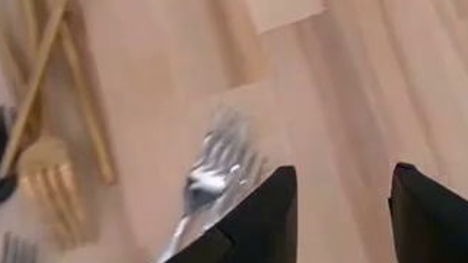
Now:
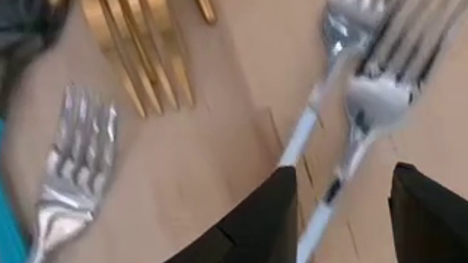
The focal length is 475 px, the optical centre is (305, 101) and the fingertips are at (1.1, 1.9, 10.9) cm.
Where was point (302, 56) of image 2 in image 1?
[170, 208]
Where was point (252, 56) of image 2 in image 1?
[137, 207]
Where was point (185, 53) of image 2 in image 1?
[93, 205]
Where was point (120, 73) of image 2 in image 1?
[46, 221]
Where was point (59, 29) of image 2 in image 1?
[12, 190]
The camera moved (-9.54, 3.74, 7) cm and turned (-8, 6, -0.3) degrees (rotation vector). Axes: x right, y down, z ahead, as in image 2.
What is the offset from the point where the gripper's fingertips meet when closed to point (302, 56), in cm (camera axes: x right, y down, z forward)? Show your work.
Match in image 1: (170, 208)
Lens distortion: small
Without the rotation = (170, 208) rotated by (8, -6, 0.3) degrees = (118, 142)
Shift in x = 118 - 302 = -184 px
Pixels from centre = 118 - 305 = -187 px
Depth = (focal length * move right - pixels from centre * move ahead) / shift = (475 * (-9.54) - (-187) * 7) / (-184) = (-4531.5 - (-1309)) / (-184) = -3222.5 / (-184) = 17.5 cm
Right of the camera = (x - centre x) * depth / focal length = (302 - 305) * 17.5 / 475 = -0.1 cm
Down from the camera = (y - centre y) * depth / focal length = (56 - 101) * 17.5 / 475 = -1.7 cm
Offset = (right, down, depth) - fingertips = (-0.1, -1.7, 17.5) - (1.1, 1.9, 10.9) = (-1.2, -3.6, 6.6) cm
Is that point where the fingertips would close? no
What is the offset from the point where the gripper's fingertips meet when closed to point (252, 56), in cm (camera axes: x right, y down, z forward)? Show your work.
Match in image 1: (137, 207)
Lens distortion: small
Without the rotation = (137, 207) rotated by (8, -6, 0.3) degrees = (83, 141)
Shift in x = 83 - 252 = -169 px
Pixels from centre = 83 - 305 = -222 px
Depth = (focal length * move right - pixels from centre * move ahead) / shift = (475 * (-9.54) - (-222) * 7) / (-169) = (-4531.5 - (-1554)) / (-169) = -2977.5 / (-169) = 17.6 cm
Right of the camera = (x - centre x) * depth / focal length = (252 - 305) * 17.6 / 475 = -2.0 cm
Down from the camera = (y - centre y) * depth / focal length = (56 - 101) * 17.6 / 475 = -1.7 cm
Offset = (right, down, depth) - fingertips = (-2.0, -1.7, 17.6) - (1.1, 1.9, 10.9) = (-3.1, -3.6, 6.7) cm
Is that point where the fingertips would close? no
